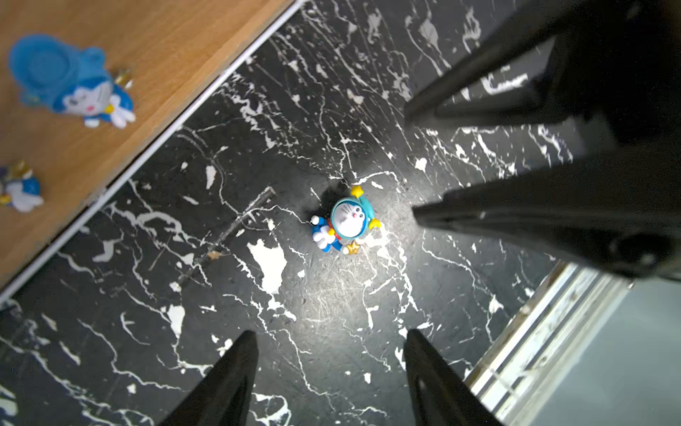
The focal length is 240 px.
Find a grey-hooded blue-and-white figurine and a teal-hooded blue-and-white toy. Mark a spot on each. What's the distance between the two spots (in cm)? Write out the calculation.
Grey-hooded blue-and-white figurine: at (351, 220), depth ≈ 16.8 cm
Teal-hooded blue-and-white toy: at (62, 77), depth ≈ 10.5 cm
Offset across the image ≈ 14.7 cm
Depth offset = 16.8 - 10.5 = 6.3 cm
Straight-line distance = √(offset across the image² + depth offset²) = √(14.7² + 6.3²) = 16.0 cm
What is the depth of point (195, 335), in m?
0.176
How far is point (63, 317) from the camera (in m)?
0.156
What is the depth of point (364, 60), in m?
0.185
